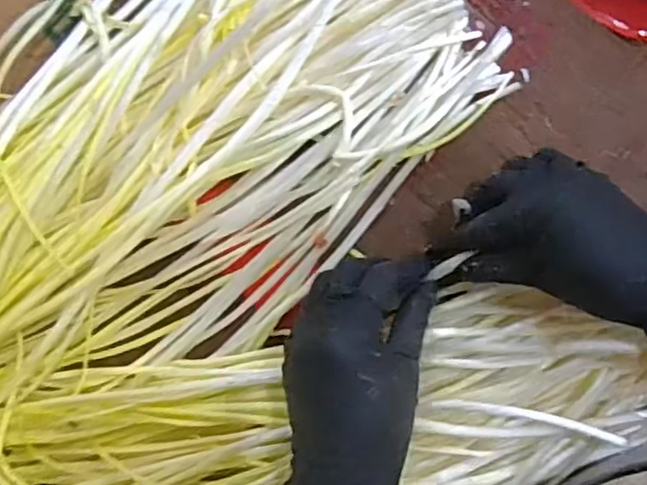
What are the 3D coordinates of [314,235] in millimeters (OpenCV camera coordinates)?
(-3, -6, 390)

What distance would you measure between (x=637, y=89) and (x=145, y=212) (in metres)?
0.31

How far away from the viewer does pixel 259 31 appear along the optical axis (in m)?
0.37

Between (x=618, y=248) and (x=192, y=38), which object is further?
(x=192, y=38)

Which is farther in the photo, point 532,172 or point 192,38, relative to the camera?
point 192,38

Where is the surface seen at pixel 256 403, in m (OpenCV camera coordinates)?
(-0.034, 0.089, 0.391)

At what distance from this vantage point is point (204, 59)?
0.37 metres

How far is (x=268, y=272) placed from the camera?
40.1cm

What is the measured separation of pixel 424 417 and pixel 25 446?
22.1cm

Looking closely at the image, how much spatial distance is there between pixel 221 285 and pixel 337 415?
12.7cm

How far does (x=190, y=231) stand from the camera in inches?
15.84

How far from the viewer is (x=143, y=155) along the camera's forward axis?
384 mm

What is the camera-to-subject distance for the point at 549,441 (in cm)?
35.4

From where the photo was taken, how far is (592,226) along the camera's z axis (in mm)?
283

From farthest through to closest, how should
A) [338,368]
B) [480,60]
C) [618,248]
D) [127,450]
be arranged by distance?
[127,450]
[480,60]
[338,368]
[618,248]

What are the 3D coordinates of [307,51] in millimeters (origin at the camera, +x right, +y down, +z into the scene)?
(-9, -115, 372)

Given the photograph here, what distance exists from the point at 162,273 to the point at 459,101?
206 millimetres

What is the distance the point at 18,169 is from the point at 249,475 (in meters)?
0.21

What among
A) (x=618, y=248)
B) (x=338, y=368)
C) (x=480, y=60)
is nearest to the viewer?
(x=618, y=248)

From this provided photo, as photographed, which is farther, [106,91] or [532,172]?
[106,91]

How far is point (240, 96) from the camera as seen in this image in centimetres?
37.9

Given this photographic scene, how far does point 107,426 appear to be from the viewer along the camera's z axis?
0.40 m

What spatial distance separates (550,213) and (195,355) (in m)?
0.23
